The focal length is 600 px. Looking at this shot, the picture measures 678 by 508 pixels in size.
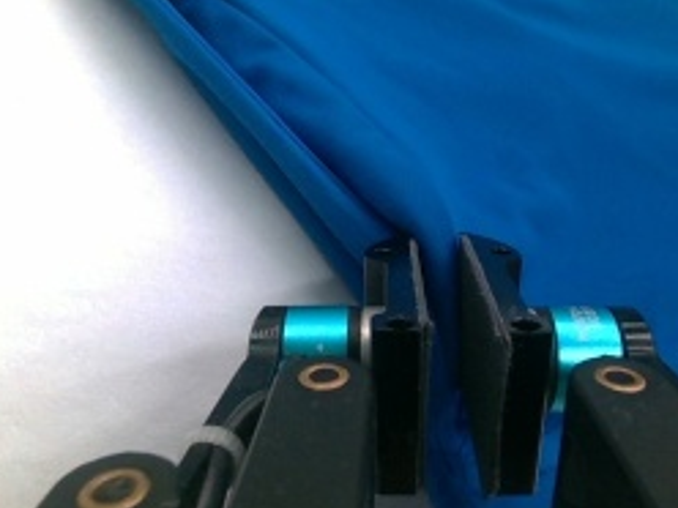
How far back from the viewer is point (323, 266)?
0.11 metres

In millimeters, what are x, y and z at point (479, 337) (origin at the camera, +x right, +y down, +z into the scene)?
(21, 12, 87)

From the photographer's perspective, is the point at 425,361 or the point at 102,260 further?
the point at 102,260

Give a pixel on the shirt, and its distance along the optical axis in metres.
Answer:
(627, 118), 0.176 metres

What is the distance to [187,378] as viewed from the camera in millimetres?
103

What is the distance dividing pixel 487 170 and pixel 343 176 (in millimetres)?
43

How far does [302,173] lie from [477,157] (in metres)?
0.05

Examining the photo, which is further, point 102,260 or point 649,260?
point 649,260

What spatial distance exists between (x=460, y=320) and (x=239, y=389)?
0.04 m

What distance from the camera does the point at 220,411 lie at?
0.244 ft

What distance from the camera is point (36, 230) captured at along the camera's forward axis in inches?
4.32

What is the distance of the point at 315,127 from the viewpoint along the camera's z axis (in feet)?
0.38

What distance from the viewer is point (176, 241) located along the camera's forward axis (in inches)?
4.58

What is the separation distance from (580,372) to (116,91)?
0.11 meters

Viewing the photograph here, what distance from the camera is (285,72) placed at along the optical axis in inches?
4.80

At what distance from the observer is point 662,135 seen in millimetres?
179

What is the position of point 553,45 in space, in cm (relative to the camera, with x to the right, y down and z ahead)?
(6.6, -6.4, 18.1)
